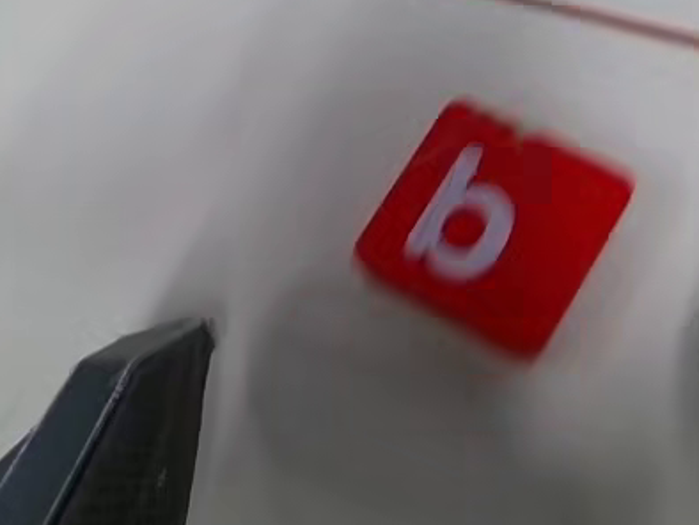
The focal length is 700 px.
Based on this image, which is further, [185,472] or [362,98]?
[362,98]

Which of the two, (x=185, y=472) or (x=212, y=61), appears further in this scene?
(x=212, y=61)

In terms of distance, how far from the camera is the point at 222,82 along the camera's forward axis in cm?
12.6

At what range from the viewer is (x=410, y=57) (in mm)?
122

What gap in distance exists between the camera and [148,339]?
8.6 cm

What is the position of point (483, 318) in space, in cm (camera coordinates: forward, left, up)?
(9.5, -1.8, -0.8)

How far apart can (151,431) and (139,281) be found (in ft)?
0.141

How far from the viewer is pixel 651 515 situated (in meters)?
0.090

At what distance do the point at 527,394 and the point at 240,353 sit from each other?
0.043 meters

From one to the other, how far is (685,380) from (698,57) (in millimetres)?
53

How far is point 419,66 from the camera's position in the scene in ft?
0.397

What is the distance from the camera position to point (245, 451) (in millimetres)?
99

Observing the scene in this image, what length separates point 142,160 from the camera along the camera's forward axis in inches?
4.79

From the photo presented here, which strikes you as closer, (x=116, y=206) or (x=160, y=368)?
(x=160, y=368)

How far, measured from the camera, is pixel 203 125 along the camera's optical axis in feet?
0.403

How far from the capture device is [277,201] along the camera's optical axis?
0.376 feet

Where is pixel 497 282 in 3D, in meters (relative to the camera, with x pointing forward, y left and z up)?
(0.095, -0.020, -0.003)

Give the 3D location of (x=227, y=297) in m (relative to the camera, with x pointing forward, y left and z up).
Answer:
(0.110, 0.019, -0.005)

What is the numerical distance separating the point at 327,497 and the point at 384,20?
83mm

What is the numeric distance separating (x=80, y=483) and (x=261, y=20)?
96mm

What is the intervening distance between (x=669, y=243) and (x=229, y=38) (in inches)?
3.30
